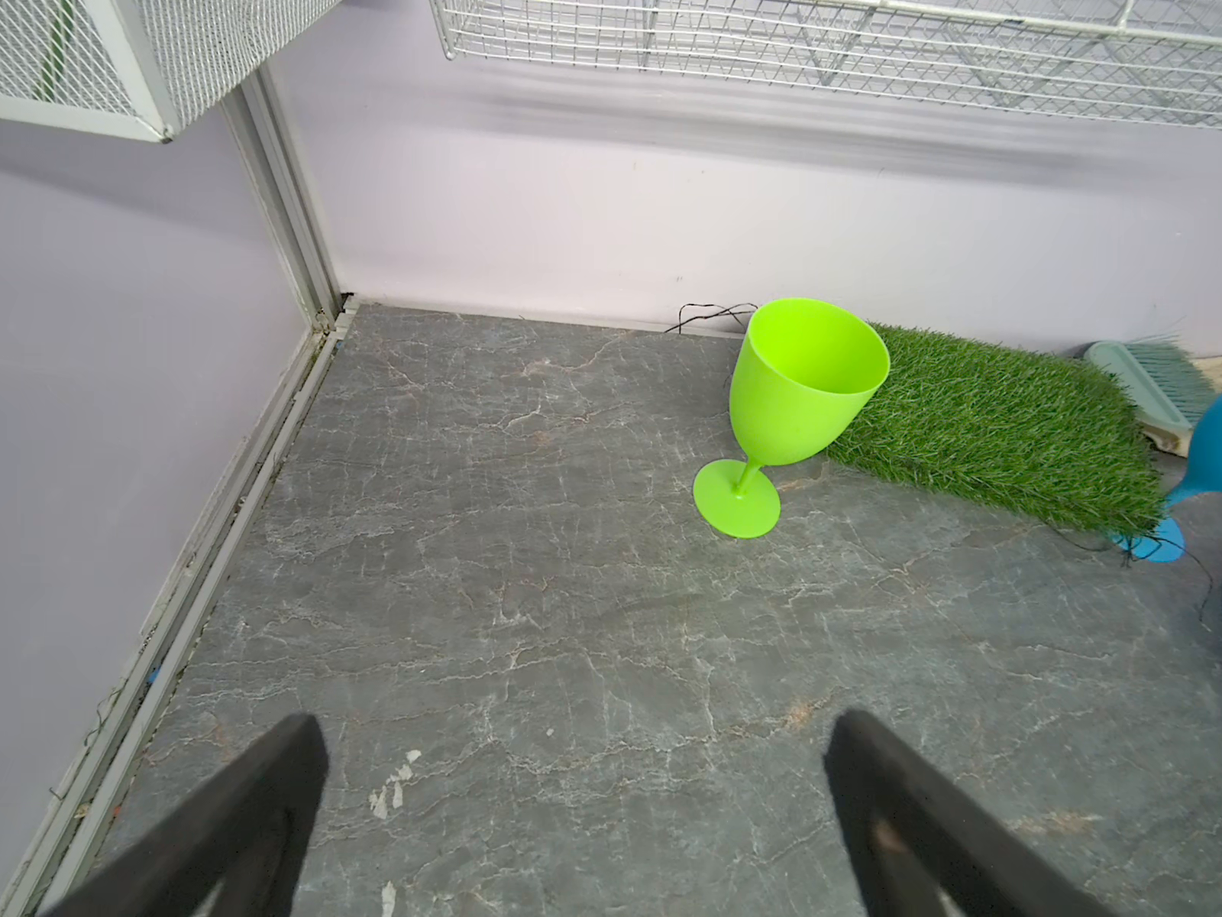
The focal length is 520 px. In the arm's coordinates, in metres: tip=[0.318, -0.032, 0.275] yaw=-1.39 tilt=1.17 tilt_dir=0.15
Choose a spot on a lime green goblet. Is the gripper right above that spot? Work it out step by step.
Lime green goblet: at (800, 390)
Going straight down, the gripper lands at: (533, 859)
Error right in the image: about 0.142 m
Error up in the image: about 0.193 m
Image right, in the arm's axes = (cos(yaw), sin(yaw)) = (cos(-1.39), sin(-1.39)) = (0.180, -0.984)
Image up, in the arm's axes = (-sin(yaw), cos(yaw)) = (0.984, 0.180)
Move = error right * image right + error up * image up = 0.142 * (0.180, -0.984) + 0.193 * (0.984, 0.180) = (0.215, -0.105) m
New position = tip + move = (0.318, -0.032) + (0.215, -0.105) = (0.533, -0.137) m
Distance to move = sqrt(0.215^2 + (-0.105)^2) = 0.239 m
Lined up (within 0.02 m)? 0.239 >= 0.02, so no
